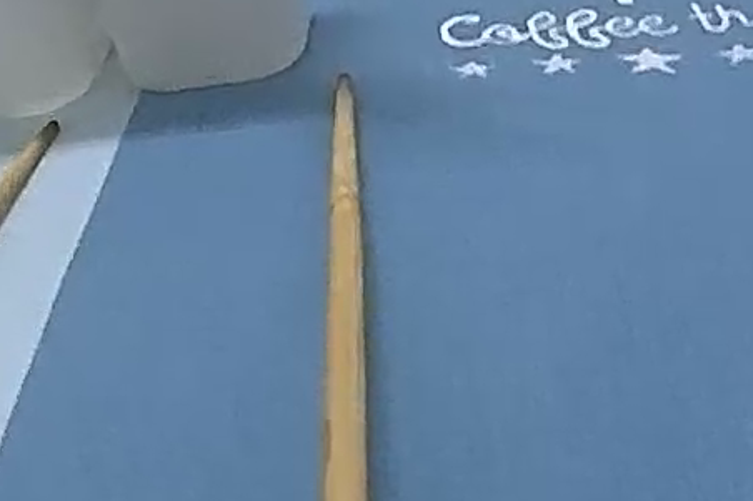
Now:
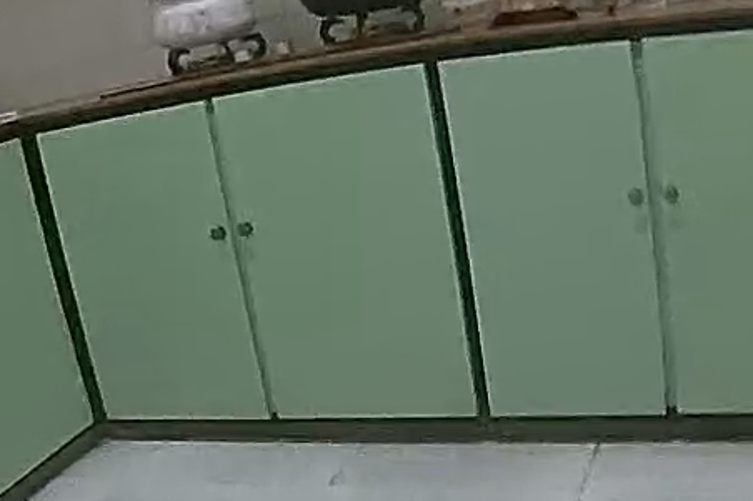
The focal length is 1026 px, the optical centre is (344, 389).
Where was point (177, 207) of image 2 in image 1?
out of view
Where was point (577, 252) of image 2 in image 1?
out of view
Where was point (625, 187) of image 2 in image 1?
out of view
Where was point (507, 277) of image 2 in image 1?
out of view
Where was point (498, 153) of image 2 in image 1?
out of view
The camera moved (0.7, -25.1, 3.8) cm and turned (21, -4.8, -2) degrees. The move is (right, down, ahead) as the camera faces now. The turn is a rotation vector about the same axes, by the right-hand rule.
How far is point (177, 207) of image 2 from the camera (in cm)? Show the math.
In image 1: out of view, so can't triangulate
Depth by eye ~ 208.2 cm
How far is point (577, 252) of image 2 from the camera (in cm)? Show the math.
In image 1: out of view, so can't triangulate
Depth by eye ~ 179.2 cm
